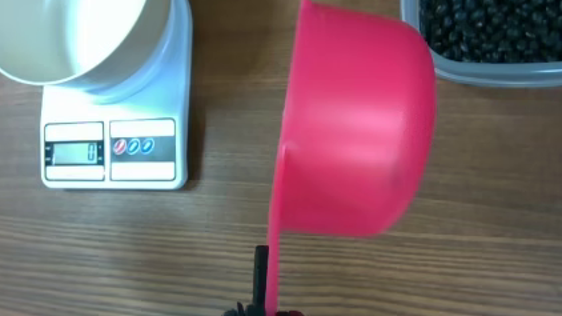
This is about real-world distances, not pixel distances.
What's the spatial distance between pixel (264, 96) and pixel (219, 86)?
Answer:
Around 0.045 m
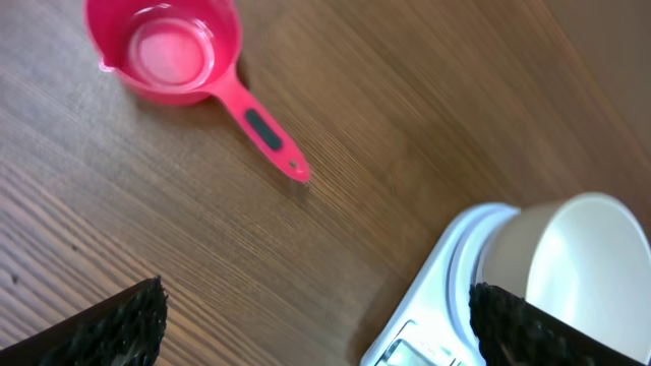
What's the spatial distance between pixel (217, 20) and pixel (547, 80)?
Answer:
Around 0.392 m
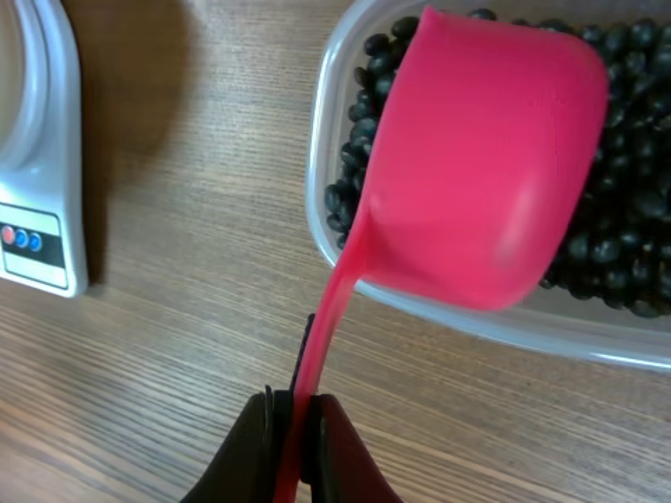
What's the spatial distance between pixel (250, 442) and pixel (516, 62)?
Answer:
Around 0.107 m
